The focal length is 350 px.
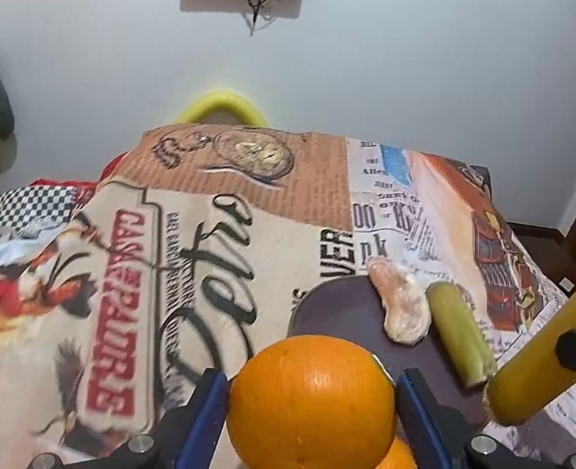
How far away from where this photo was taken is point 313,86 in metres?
1.251

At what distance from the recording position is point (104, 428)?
0.188 m

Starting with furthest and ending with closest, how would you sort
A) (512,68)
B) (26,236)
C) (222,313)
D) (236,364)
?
(512,68) → (26,236) → (222,313) → (236,364)

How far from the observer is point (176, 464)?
0.216 ft

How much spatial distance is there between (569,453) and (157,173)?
580 mm

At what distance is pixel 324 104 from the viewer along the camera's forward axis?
1.296 metres

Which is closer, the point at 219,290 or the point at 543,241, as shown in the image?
the point at 219,290

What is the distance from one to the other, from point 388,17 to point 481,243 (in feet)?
3.490

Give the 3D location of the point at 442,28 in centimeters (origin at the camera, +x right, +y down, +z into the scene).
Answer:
(58.3, -84.5, 113.8)

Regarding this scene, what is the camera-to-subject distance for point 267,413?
98mm

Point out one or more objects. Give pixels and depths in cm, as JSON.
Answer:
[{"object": "big orange", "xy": [311, 411], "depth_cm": 9.5}, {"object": "plate", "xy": [343, 311], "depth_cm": 31.6}, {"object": "desk", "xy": [27, 351], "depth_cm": 20.8}]

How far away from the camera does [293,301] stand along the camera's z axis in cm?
33.2

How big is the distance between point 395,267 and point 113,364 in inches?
10.92

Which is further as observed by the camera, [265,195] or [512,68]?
[512,68]

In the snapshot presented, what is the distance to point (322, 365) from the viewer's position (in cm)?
10.3

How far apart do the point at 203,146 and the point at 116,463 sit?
488mm

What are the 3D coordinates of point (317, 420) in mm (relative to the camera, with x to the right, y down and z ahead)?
(8, 55, 94)

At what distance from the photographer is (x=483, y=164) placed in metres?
1.531
